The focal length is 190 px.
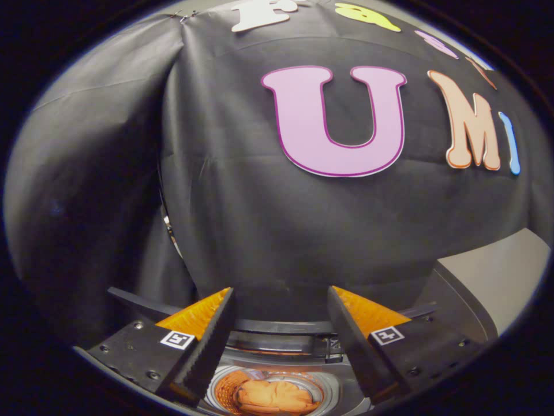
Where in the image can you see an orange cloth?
(275, 397)

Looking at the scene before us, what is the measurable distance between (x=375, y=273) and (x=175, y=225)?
43.3 centimetres

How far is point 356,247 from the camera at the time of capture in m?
0.336

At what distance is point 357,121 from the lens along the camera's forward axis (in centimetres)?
27.8

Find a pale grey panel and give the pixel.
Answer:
(494, 282)

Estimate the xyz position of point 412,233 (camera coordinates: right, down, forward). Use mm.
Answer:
(281, 58, 316)

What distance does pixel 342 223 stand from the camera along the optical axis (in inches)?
12.97

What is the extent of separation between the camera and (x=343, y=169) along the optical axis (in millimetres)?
306

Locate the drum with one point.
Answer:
[223,393]

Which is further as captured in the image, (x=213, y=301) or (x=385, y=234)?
(x=385, y=234)

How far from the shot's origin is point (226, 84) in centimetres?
27.6

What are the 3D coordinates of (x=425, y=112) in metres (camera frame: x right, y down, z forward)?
(0.294, -0.228, 0.241)

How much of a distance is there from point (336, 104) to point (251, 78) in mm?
168

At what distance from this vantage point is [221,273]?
368 mm

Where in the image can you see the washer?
[280,341]

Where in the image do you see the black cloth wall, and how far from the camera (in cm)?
(234, 219), 34.5 cm

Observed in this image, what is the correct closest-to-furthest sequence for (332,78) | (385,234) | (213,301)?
(213,301) → (332,78) → (385,234)

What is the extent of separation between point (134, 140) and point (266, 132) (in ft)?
0.811

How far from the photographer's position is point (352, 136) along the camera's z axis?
0.946 ft

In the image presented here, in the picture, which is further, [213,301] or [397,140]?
[397,140]

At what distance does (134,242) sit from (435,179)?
1.994 ft

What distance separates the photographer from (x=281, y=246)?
0.349m
